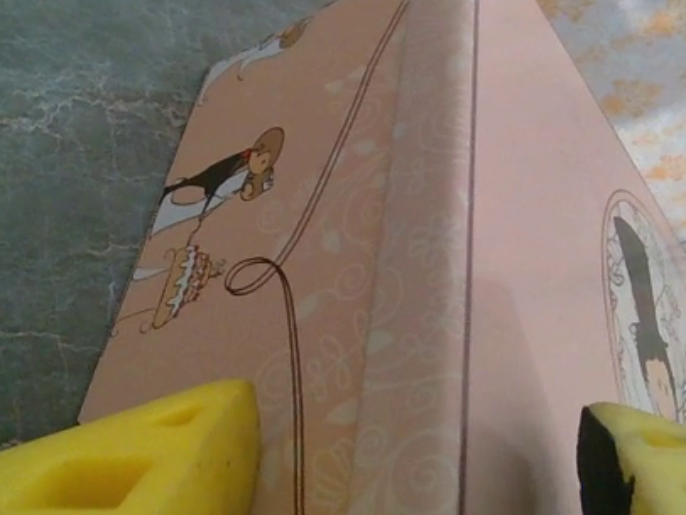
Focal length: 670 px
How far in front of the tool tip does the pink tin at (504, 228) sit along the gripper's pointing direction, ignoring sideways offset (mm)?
Around 24 millimetres.
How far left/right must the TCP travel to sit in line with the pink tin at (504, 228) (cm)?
1.3 centimetres to the right.
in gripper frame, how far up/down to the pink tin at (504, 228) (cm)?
2.1 centimetres up.
